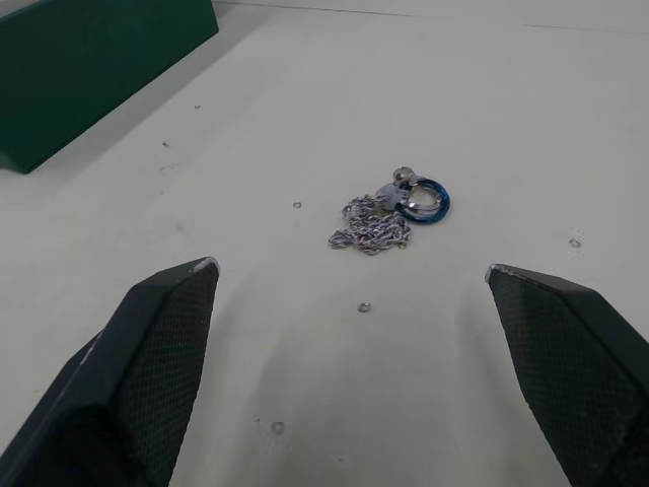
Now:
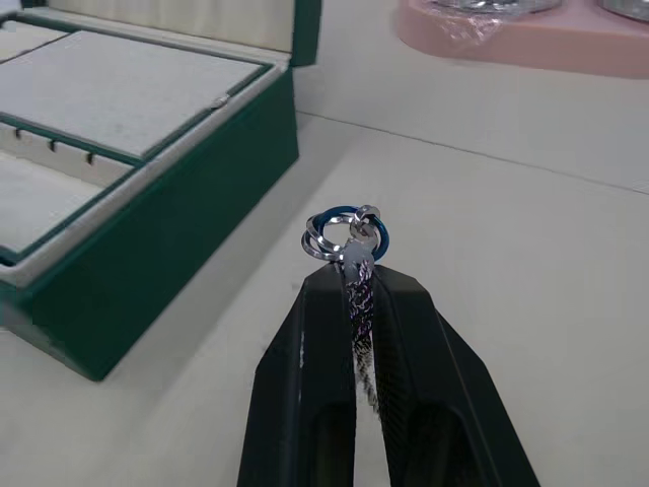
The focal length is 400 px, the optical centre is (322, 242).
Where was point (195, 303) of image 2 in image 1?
[112, 127]
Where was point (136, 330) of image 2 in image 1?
[57, 139]
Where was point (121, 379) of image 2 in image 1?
[43, 172]
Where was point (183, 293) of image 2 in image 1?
[103, 122]
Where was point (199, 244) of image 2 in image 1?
[113, 79]
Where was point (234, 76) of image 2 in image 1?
out of view
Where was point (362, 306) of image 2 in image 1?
out of view
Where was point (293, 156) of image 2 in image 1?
[213, 30]
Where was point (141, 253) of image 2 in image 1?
[48, 60]
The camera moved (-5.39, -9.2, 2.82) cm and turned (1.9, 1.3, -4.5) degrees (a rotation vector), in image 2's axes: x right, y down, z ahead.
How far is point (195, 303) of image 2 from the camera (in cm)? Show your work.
Match in image 1: (112, 127)
Lens distortion: small
Corrected for the turn = (112, 127) rotated by (-1.9, -1.3, 4.5) degrees = (112, 123)
Shift in y = 123 - 303 = -180 px
Pixels from centre = 123 - 242 = -119 px
Depth = (focal length * move down - pixels from centre * move ahead) / shift = (400 * (-9.2) - (-119) * 2.82) / (-180) = (-3680 - (-335.58)) / (-180) = -3344.42 / (-180) = 18.6 cm
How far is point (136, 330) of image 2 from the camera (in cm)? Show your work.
Match in image 1: (57, 139)
Lens distortion: small
Corrected for the turn = (57, 139) rotated by (-1.9, -1.3, 4.5) degrees = (55, 131)
Shift in y = 131 - 330 = -199 px
Pixels from centre = 131 - 242 = -111 px
Depth = (focal length * move down - pixels from centre * move ahead) / shift = (400 * (-9.2) - (-111) * 2.82) / (-199) = (-3680 - (-313.02)) / (-199) = -3366.98 / (-199) = 16.9 cm
